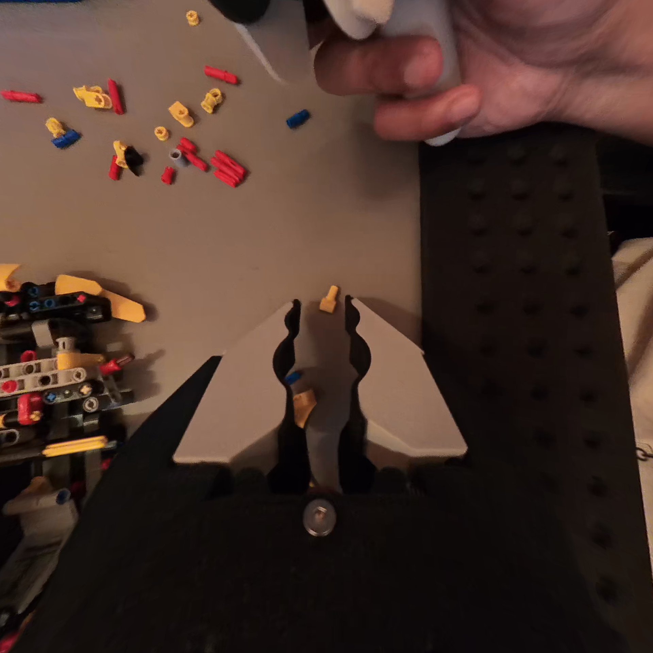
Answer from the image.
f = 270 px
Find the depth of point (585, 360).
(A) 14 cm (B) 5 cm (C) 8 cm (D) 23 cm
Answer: A
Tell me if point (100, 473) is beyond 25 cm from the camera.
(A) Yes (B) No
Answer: B
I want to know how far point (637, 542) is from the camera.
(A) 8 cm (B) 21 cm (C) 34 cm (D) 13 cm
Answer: D
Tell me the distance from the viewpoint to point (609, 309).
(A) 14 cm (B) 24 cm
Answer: A
